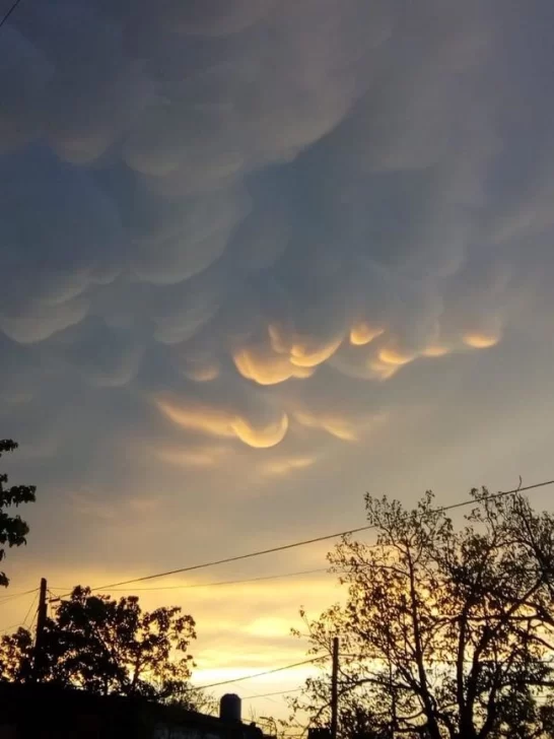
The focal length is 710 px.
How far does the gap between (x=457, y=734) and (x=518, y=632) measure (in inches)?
196

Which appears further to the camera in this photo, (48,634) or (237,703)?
(48,634)

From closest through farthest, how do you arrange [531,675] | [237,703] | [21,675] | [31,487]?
[31,487] → [531,675] → [237,703] → [21,675]

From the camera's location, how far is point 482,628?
2833cm

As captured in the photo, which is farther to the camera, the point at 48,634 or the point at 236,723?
the point at 48,634

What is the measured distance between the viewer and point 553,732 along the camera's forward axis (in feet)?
87.3

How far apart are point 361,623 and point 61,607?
26777 mm

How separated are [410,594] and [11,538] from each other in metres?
17.2

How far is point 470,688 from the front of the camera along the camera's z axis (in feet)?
93.4

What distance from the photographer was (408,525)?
31.9 metres

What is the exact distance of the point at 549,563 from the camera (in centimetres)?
2731

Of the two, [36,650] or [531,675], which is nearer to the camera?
[531,675]

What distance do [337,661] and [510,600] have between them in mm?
10226

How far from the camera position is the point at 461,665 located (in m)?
28.9

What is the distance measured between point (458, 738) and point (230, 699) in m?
15.4

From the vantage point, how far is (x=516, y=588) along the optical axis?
92.3ft

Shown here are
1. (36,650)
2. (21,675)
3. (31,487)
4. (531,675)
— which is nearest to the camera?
(31,487)

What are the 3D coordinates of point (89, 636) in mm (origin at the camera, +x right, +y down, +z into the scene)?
(-13128, 18749, 49906)

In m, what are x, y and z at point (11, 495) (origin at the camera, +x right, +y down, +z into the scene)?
(-7.98, 3.80, 21.39)

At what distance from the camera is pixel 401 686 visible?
29.9 meters

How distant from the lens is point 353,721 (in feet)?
102

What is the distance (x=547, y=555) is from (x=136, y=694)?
1328 inches

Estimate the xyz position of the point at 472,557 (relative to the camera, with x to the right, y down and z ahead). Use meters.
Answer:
(8.08, 7.79, 29.44)
